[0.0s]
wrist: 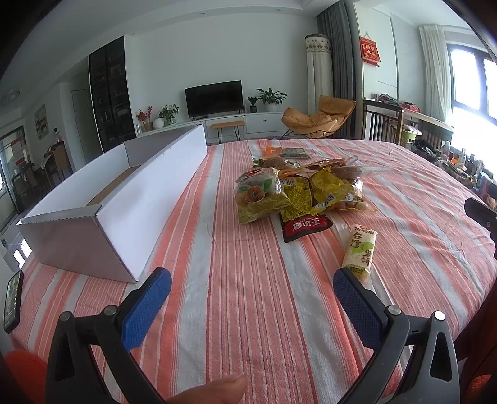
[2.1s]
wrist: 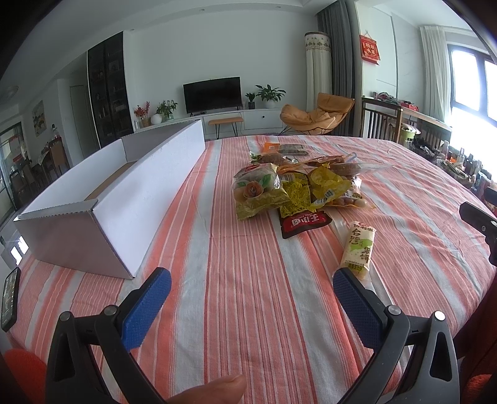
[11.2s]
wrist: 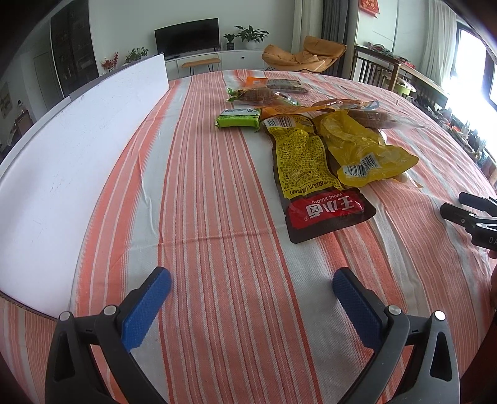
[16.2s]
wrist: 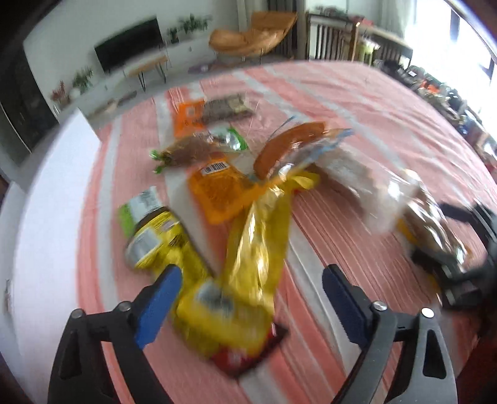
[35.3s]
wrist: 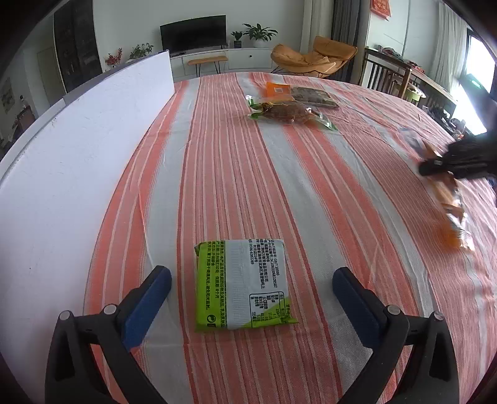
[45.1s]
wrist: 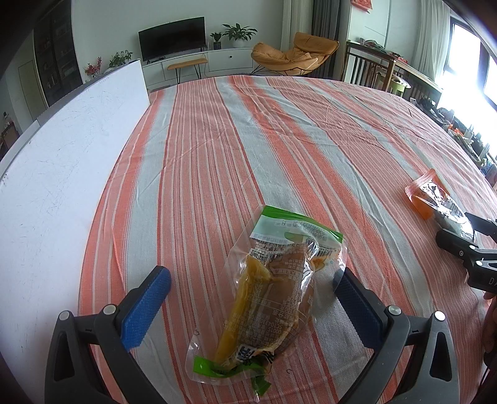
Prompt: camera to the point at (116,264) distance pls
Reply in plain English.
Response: About 11.1 cm.

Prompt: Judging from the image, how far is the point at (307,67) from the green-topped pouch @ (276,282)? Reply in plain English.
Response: Estimated: 180.3 cm.

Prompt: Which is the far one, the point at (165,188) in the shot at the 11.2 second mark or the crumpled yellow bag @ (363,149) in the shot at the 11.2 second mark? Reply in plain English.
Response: The point at (165,188) in the shot at the 11.2 second mark is further away.

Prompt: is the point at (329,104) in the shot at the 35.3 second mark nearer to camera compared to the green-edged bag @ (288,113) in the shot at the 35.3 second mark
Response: no

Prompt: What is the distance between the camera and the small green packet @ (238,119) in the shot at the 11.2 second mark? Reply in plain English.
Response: 20.2 cm, roughly.

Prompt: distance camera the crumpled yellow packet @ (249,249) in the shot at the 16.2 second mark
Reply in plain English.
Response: I'd estimate 14.0 cm.

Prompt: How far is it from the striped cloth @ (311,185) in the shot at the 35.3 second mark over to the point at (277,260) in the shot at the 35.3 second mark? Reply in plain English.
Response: I get 7.7 cm.

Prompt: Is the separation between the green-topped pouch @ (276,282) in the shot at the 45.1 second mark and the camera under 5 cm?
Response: no

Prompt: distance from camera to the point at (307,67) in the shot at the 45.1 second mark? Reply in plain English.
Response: The camera is 124.2 cm from the point at (307,67) in the shot at the 45.1 second mark.

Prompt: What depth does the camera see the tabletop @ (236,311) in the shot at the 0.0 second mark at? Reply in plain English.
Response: About 16.3 cm.

